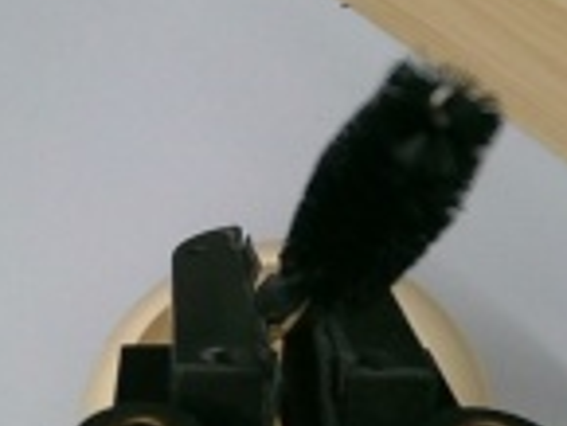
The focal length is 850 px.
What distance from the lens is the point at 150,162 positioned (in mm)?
367

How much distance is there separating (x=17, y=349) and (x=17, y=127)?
0.113 metres

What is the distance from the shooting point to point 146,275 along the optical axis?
0.339 m

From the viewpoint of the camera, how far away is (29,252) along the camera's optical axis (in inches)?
13.79

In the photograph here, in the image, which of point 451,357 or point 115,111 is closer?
point 451,357

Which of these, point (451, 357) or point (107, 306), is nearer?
point (451, 357)

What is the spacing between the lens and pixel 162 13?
41.2 cm

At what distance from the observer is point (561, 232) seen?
330 mm

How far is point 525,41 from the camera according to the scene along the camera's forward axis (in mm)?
410

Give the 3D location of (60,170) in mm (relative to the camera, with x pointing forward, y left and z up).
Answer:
(370, 100, 19)

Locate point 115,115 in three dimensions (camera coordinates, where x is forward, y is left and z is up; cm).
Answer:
(38.2, 7.7, 4.5)

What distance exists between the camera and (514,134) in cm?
35.5

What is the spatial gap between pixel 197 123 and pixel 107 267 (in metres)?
0.078

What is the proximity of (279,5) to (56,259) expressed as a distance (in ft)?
0.523

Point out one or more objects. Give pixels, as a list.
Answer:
- black brush [389,181]

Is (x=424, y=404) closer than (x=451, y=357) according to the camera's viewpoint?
Yes

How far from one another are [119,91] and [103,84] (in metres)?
0.010

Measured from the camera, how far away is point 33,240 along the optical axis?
353mm
